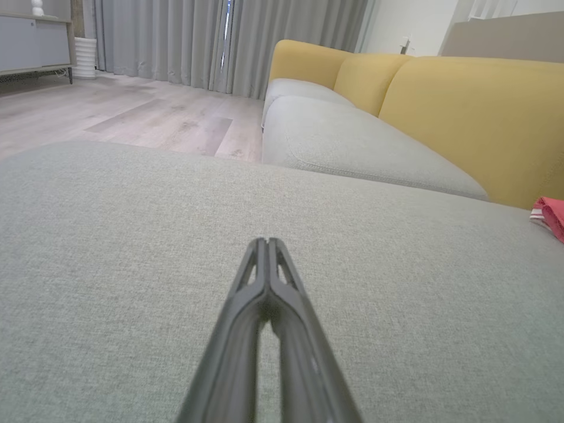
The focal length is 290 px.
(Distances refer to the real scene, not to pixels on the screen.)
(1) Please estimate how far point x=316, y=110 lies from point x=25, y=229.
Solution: 1087 millimeters
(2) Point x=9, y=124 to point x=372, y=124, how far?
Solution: 1753 millimeters
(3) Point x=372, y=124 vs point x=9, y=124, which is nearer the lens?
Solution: Point x=372, y=124
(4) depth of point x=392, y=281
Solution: 254 millimeters
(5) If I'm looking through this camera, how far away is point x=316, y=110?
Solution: 1162 millimeters
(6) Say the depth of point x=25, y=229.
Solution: 222 millimeters
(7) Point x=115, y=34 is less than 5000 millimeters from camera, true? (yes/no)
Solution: Yes
